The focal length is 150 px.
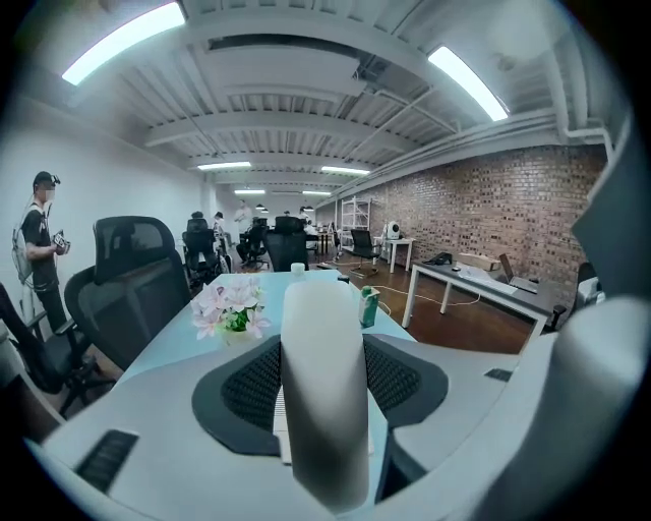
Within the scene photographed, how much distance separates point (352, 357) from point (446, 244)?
3.71 metres

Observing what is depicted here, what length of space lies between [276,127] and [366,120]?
1686 mm

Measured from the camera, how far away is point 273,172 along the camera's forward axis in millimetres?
4758

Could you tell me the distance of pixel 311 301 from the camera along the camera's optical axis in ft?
0.32

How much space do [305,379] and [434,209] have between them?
4011mm

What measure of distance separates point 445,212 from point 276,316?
373.1 cm

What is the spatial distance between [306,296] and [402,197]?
475.2 cm

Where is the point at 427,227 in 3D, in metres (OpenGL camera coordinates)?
(2.438, 0.762, -3.201)

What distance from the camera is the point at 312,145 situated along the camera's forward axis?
328.7 centimetres

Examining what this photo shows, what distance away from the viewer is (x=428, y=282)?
9.508 ft

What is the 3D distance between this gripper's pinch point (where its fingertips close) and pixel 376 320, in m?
0.45

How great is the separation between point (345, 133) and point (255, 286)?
3.23 meters

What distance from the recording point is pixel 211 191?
400.5cm

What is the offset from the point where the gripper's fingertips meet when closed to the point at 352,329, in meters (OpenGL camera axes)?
(0.010, 0.008, 0.016)

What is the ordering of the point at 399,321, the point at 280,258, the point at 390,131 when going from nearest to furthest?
the point at 280,258
the point at 399,321
the point at 390,131

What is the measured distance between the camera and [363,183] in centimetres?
532.1

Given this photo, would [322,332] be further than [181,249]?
No

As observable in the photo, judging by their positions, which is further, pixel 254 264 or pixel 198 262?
pixel 254 264

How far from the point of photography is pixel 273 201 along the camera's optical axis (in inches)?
207.58

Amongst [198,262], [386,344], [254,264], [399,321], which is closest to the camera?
[386,344]

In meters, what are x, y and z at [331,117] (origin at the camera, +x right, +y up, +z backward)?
(0.115, 2.602, -2.211)

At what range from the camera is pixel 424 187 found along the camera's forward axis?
3.15 m

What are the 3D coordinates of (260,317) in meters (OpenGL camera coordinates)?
(-0.146, -0.134, -0.323)

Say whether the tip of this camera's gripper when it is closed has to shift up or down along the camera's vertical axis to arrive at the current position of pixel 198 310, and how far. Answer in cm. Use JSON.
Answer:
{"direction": "down", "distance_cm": 5.8}

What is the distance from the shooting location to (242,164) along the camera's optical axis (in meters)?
2.87

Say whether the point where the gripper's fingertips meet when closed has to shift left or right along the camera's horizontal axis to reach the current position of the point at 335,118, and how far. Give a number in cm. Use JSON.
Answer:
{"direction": "right", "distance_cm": 18.3}

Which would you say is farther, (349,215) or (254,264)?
(349,215)
